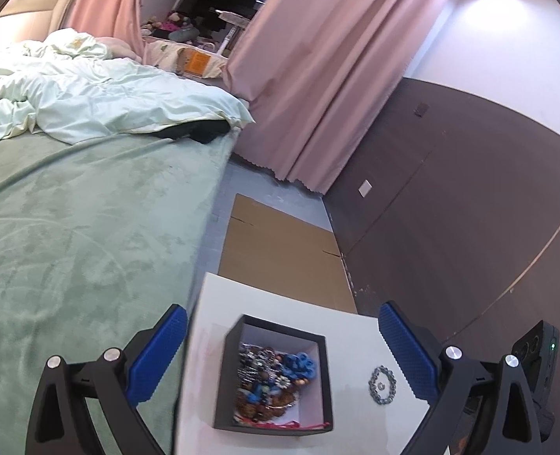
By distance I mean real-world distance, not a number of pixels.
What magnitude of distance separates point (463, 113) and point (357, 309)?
1.136 m

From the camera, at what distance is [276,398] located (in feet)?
0.692

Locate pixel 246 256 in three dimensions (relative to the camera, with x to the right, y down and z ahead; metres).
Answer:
(-0.150, 0.127, 1.059)

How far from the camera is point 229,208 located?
127.1cm

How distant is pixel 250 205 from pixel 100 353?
1232 mm

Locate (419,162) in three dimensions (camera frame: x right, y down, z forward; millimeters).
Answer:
(708, -336, 1046)

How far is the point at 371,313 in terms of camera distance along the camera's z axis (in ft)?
3.362

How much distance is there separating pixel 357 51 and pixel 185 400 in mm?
1710

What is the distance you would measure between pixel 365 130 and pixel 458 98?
766 mm

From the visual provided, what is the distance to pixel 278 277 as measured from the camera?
105.0cm

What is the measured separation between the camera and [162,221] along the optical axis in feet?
1.174

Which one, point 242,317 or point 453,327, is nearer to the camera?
point 242,317

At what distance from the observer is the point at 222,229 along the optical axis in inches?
43.85

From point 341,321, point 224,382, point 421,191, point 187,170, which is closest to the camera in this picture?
point 224,382

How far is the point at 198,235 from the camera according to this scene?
0.387 metres

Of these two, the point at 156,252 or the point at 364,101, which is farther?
the point at 364,101

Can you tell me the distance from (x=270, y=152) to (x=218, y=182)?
117.3 cm

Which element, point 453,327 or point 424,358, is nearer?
point 424,358

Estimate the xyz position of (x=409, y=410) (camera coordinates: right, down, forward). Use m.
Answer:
(0.217, 0.306, 0.272)

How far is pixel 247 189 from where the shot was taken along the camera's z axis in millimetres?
1504

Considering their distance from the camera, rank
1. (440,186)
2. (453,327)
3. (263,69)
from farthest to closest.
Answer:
(263,69) → (440,186) → (453,327)

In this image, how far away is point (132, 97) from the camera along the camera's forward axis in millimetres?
526

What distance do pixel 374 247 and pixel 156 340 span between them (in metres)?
1.225
